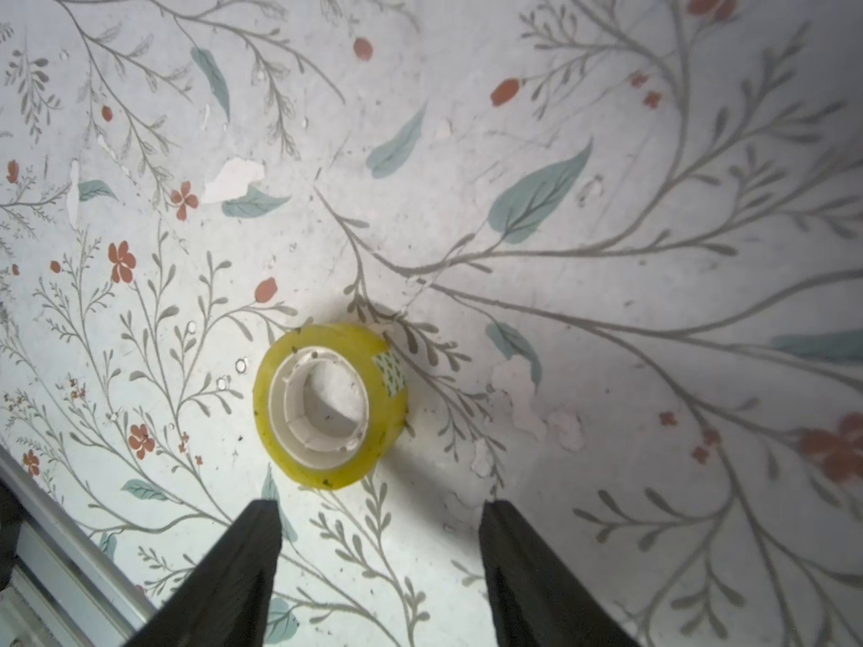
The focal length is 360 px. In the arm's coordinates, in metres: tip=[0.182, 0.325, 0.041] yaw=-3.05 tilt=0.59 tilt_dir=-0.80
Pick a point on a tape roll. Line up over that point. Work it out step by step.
Tape roll: at (327, 452)
Going straight down, the gripper lands at: (413, 478)
Offset right in the image ≈ -0.024 m
Offset up in the image ≈ 0.010 m
Image right, in the arm's axes = (cos(yaw), sin(yaw)) = (cos(-3.05), sin(-3.05)) = (-0.996, -0.091)
Image up, in the arm's axes = (-sin(yaw), cos(yaw)) = (0.091, -0.996)
Move = offset right × image right + offset up × image up = -0.024 × (-0.996, -0.091) + 0.010 × (0.091, -0.996) = (0.025, -0.008) m
Goal = tip + move = (0.182, 0.325) + (0.025, -0.008) = (0.207, 0.317) m
Length of the move = √(0.025² + (-0.008)²) = 0.026 m
Lined up before the move (within 0.02 m)? 0.026 ≥ 0.02, so no
